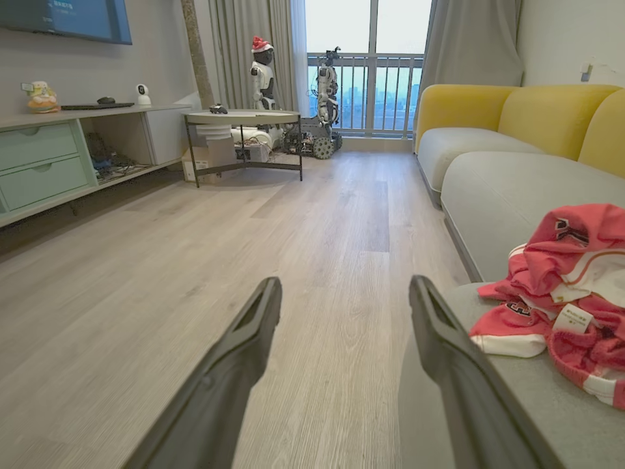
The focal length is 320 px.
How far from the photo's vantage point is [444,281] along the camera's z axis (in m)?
1.11

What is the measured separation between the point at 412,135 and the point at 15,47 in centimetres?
330.9

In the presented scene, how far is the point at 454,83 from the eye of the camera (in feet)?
10.12

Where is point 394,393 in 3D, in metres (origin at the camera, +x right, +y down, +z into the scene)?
(0.182, 0.355, 0.710)

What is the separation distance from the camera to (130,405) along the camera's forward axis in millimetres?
731

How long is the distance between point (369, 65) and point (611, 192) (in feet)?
10.60

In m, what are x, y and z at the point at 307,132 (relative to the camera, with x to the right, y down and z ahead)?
(-0.044, -1.070, 3.446)

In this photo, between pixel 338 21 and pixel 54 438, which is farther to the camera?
pixel 338 21

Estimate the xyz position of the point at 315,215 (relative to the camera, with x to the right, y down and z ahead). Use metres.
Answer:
(0.019, -0.101, 1.758)

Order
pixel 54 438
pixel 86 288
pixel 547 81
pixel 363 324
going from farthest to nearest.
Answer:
pixel 547 81
pixel 86 288
pixel 363 324
pixel 54 438

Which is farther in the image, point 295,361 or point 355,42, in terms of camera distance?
point 355,42

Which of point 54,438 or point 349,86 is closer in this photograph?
point 54,438

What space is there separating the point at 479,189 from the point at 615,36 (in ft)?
4.95

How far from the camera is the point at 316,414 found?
0.68m

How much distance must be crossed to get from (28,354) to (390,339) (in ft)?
3.11

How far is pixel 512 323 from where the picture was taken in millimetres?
343

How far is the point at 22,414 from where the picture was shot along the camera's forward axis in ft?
2.36

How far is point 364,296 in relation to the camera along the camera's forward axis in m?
1.06

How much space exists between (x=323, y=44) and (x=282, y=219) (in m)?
2.75

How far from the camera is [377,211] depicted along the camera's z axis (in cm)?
179.1

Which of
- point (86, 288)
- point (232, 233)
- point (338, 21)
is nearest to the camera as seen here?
point (86, 288)

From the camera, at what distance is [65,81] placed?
6.306 ft

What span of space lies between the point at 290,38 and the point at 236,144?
1.45m
